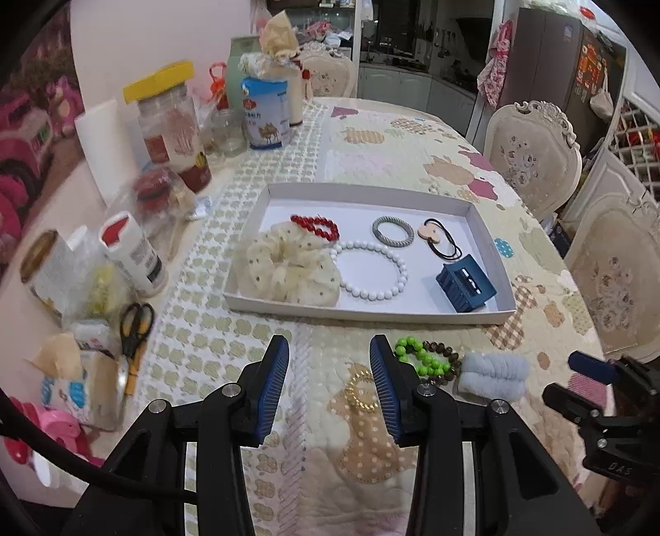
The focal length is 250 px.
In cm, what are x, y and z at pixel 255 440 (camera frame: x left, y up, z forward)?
(2.3, -5.0, 6.4)

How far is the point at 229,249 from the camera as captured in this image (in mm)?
327

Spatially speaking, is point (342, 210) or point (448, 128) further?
point (448, 128)

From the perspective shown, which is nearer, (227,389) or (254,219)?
(227,389)

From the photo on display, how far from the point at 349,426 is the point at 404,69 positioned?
3637 mm

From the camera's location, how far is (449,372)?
224 mm

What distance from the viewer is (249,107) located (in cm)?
42.7

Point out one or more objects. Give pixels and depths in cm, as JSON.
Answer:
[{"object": "blue tin", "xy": [265, 113], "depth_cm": 43.8}, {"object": "white tray", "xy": [362, 191], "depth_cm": 37.2}, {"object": "cream scrunchie", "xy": [293, 272], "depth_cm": 26.8}, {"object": "tan charm", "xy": [437, 238], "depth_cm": 33.8}]

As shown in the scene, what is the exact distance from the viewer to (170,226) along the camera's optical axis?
1.077ft

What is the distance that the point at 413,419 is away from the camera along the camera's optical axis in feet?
0.221

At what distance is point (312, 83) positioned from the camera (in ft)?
3.777

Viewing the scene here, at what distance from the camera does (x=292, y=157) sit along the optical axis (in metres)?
0.482

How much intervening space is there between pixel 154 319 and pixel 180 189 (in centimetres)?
20.6

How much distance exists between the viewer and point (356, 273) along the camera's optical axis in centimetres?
30.4

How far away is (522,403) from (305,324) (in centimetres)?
27.4

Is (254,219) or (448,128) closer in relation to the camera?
(254,219)

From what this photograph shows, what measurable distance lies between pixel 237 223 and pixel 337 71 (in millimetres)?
1372

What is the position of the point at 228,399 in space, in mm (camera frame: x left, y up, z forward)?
(33, -40, 71)
